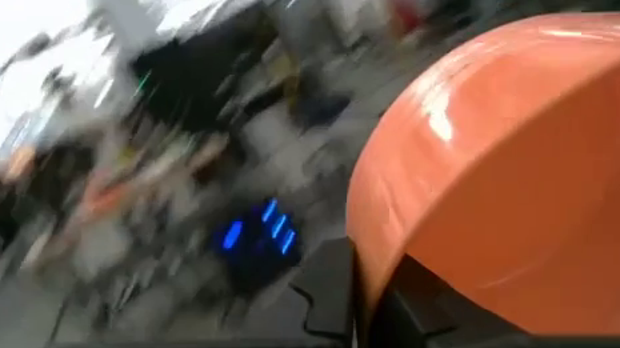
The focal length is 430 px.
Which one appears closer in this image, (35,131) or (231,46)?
(231,46)

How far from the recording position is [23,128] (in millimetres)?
3329

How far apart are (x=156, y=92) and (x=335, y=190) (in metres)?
1.44

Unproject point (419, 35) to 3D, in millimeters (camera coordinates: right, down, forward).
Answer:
(1100, -1397, 4330)

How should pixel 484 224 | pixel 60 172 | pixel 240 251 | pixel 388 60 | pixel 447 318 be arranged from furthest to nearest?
pixel 388 60 > pixel 60 172 > pixel 240 251 > pixel 484 224 > pixel 447 318

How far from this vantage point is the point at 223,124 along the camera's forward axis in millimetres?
2809

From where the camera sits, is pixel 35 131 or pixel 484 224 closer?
pixel 484 224

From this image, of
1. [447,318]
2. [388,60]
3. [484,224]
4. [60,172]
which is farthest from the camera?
[388,60]

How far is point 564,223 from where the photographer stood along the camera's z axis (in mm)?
137

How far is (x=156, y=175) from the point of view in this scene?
2571 mm

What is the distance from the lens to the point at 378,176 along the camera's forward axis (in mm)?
99

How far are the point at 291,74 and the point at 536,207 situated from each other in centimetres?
276.3

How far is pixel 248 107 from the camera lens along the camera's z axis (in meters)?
2.81

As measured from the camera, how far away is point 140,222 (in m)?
2.84

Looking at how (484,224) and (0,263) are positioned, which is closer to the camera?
(484,224)

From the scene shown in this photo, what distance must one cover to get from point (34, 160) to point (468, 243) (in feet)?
12.64

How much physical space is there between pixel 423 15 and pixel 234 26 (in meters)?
2.39

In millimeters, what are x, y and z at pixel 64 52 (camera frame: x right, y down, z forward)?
(-1966, -972, 3410)

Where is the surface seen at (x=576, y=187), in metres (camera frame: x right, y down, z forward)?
(0.082, 0.004, 0.133)

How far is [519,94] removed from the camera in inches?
3.33

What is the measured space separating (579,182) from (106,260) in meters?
3.14

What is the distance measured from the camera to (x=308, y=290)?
0.07m

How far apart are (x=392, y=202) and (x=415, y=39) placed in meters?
4.57
